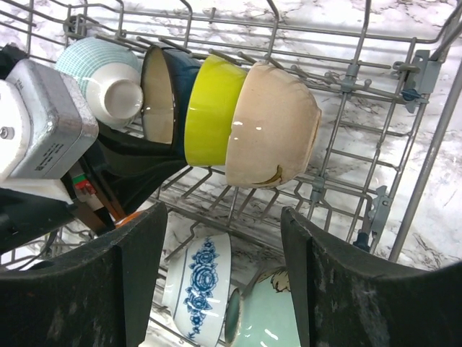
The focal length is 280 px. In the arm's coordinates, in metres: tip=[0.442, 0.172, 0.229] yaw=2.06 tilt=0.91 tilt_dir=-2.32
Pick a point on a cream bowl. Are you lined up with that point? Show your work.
Cream bowl: pixel (276, 119)
Spot straight below the gripper: (298, 186)
Gap right in the image ~ 0.009 m (as if seen from straight overhead; perspective puts the point's pixel left of the landing spot)
Gap up in the image ~ 0.059 m
Image right, in the arm's axes = (cos(yaw), sin(yaw)) = (cos(2.06), sin(2.06)) = (-0.470, 0.883)
Image up, in the arm's axes = (-sin(yaw), cos(yaw)) = (-0.883, -0.470)
Move = gap right * image right + gap up * image up = 0.009 * (-0.470, 0.883) + 0.059 * (-0.883, -0.470) = (-0.056, -0.020) m
Target = tip + move = (0.442, 0.172) + (-0.056, -0.020) = (0.386, 0.152) m
Distance to move = sqrt((-0.056)**2 + (-0.020)**2) = 0.059 m
Lined up (within 0.02 m)? 0.059 >= 0.02, so no
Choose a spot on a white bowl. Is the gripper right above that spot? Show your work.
White bowl: pixel (196, 290)
Spot straight below the gripper: (298, 186)
Gap right in the image ~ -0.069 m
Gap up in the image ~ -0.088 m
Image right, in the arm's axes = (cos(yaw), sin(yaw)) = (cos(2.06), sin(2.06)) = (-0.470, 0.883)
Image up, in the arm's axes = (-sin(yaw), cos(yaw)) = (-0.883, -0.470)
Move = gap right * image right + gap up * image up = -0.069 * (-0.470, 0.883) + (-0.088) * (-0.883, -0.470) = (0.110, -0.020) m
Target = tip + move = (0.442, 0.172) + (0.110, -0.020) = (0.552, 0.152) m
Distance to move = sqrt(0.110**2 + (-0.020)**2) = 0.112 m
Lined up (within 0.02 m)? 0.112 >= 0.02, so no
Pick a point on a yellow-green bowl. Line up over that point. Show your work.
Yellow-green bowl: pixel (219, 82)
Spot straight below the gripper: (298, 186)
Gap right in the image ~ -0.044 m
Gap up in the image ~ 0.097 m
Image right, in the arm's axes = (cos(yaw), sin(yaw)) = (cos(2.06), sin(2.06)) = (-0.470, 0.883)
Image up, in the arm's axes = (-sin(yaw), cos(yaw)) = (-0.883, -0.470)
Move = gap right * image right + gap up * image up = -0.044 * (-0.470, 0.883) + 0.097 * (-0.883, -0.470) = (-0.065, -0.084) m
Target = tip + move = (0.442, 0.172) + (-0.065, -0.084) = (0.377, 0.088) m
Distance to move = sqrt((-0.065)**2 + (-0.084)**2) = 0.106 m
Lined up already (within 0.02 m)? 0.106 >= 0.02, so no
